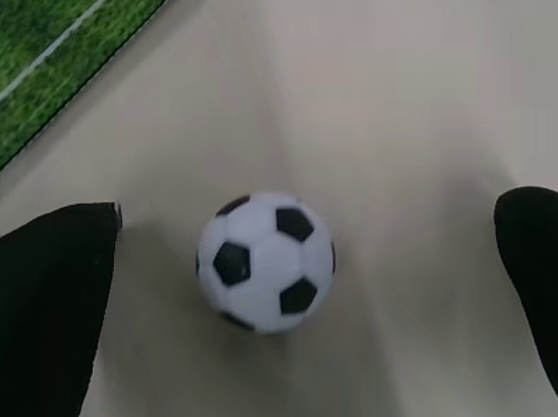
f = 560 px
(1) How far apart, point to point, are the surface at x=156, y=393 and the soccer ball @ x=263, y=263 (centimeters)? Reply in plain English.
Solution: ~3.0 centimeters
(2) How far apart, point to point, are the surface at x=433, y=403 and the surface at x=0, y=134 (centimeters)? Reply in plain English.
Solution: ~9.3 centimeters
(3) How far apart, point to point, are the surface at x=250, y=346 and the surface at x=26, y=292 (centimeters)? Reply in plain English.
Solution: ~4.3 centimeters
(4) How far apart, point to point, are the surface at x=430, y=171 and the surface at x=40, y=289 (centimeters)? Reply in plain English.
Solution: ~7.5 centimeters
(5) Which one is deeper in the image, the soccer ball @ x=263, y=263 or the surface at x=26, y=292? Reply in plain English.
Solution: The farther one is the soccer ball @ x=263, y=263.
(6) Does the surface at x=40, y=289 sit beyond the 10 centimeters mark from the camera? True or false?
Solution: false
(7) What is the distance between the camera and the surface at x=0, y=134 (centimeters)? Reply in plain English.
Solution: About 10.5 centimeters.
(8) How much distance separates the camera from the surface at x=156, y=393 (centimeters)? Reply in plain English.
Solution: Approximately 9.6 centimeters.
